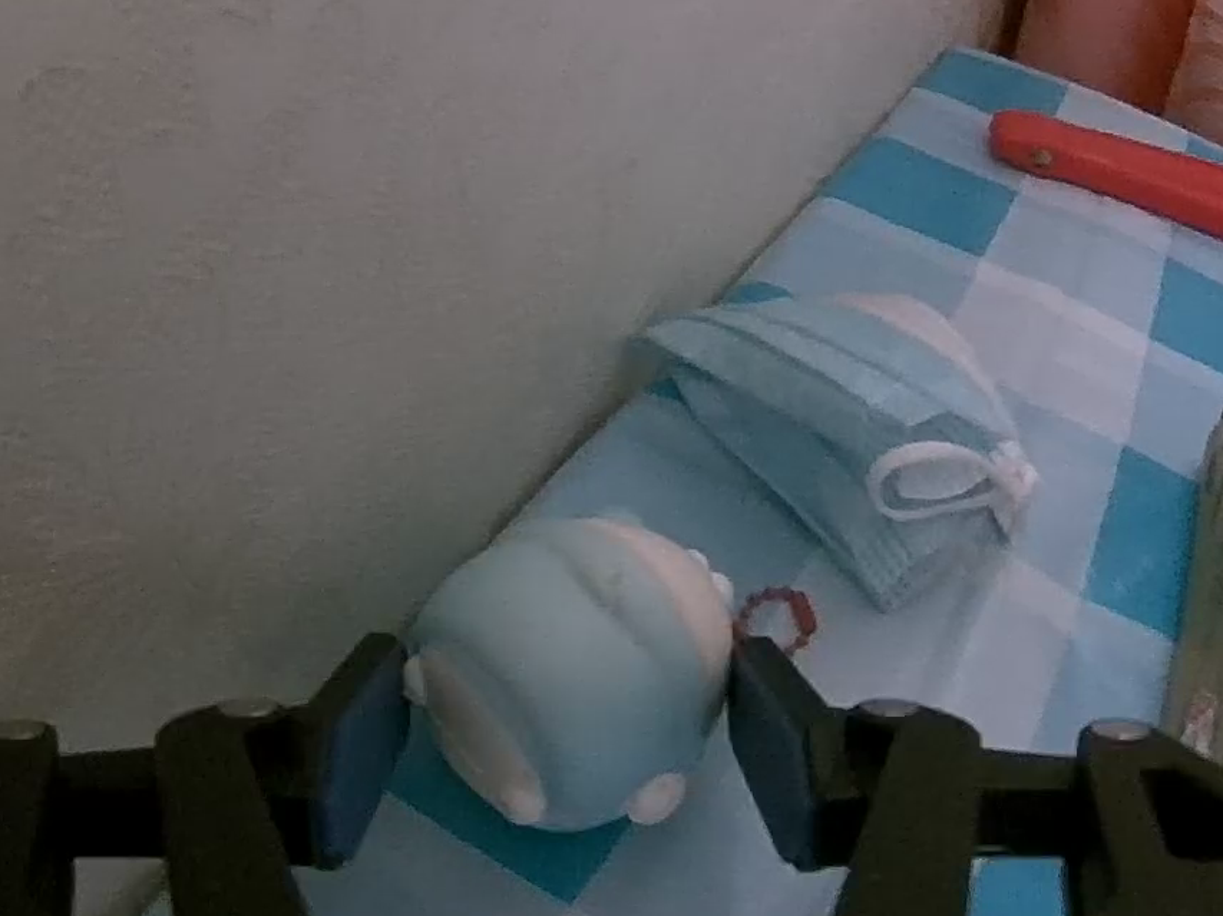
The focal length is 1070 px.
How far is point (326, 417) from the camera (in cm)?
15.0
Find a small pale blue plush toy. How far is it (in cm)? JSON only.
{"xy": [571, 657], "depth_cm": 13.8}
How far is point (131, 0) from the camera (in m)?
0.09
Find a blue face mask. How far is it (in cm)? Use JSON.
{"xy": [858, 410], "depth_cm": 19.1}
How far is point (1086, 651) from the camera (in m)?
0.20
